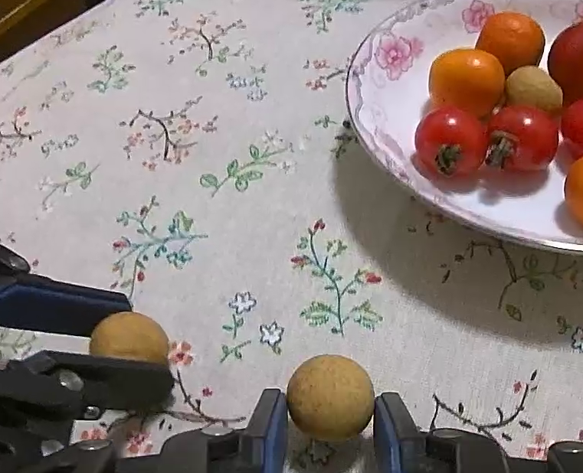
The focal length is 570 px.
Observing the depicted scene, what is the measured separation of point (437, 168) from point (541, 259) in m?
0.05

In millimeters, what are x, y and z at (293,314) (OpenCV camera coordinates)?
(1, 28, 203)

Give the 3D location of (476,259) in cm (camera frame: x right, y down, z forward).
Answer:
(6.8, 0.8, 20.3)

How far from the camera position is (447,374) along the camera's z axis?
0.581 ft

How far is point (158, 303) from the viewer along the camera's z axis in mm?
217

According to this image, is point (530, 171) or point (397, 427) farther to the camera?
point (530, 171)

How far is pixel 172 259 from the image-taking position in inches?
9.06

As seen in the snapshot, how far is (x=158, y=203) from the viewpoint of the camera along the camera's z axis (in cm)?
25.2

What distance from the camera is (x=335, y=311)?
20.1 centimetres

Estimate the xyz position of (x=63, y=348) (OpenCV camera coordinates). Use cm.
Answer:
(-9.1, 4.3, 21.0)

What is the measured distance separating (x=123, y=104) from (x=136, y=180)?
6.8 centimetres

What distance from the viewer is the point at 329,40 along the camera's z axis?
12.43 inches

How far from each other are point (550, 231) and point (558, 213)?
1.1cm

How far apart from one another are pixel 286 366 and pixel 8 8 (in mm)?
845

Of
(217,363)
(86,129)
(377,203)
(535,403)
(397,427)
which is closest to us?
(397,427)

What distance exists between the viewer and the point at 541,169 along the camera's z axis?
0.20 m

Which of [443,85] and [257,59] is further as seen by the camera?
[257,59]

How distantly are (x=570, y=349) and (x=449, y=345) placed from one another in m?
0.04

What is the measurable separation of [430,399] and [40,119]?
0.892 ft

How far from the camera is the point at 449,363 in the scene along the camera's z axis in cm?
18.0

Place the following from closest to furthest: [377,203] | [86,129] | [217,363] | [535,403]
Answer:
[535,403]
[217,363]
[377,203]
[86,129]

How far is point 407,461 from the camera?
0.10 m
